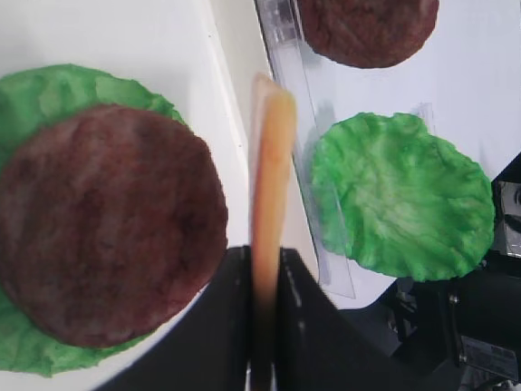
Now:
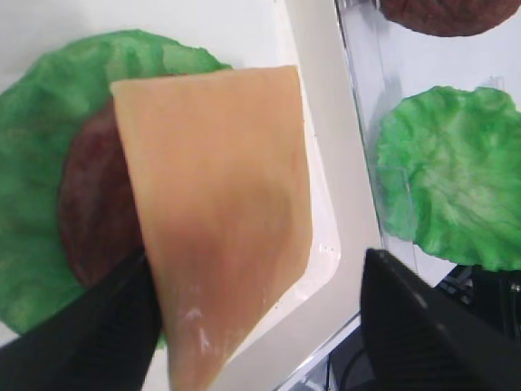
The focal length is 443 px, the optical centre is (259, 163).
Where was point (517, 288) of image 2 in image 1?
[455, 300]
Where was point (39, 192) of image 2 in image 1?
out of view
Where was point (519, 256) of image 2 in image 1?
[442, 266]
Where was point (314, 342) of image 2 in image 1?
hidden
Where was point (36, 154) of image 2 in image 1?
out of view
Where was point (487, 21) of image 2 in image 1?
[397, 54]
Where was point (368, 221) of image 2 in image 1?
[303, 238]
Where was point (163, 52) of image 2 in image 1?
[96, 83]
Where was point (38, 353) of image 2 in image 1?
on the gripper
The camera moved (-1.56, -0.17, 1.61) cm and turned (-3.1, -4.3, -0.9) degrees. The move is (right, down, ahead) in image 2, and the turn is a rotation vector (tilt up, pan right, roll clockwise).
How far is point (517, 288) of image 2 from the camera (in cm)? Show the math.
In image 1: (455, 300)
Lens distortion: small
Corrected for the turn = (455, 300) rotated by (3.1, 4.3, 0.9) degrees = (491, 282)
Shift in x = 491 - 517 = -26 px
Pixels from centre = 491 - 259 = 232 px
Depth = (focal length * move right - pixels from centre * move ahead) / shift = (443 * (-1.56) - 232 * 1.61) / (-26) = (-691.08 - 373.52) / (-26) = -1064.6 / (-26) = 40.9 cm
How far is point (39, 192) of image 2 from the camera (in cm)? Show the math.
In image 1: out of view, so can't triangulate
Depth by eye ~ 14.2 cm
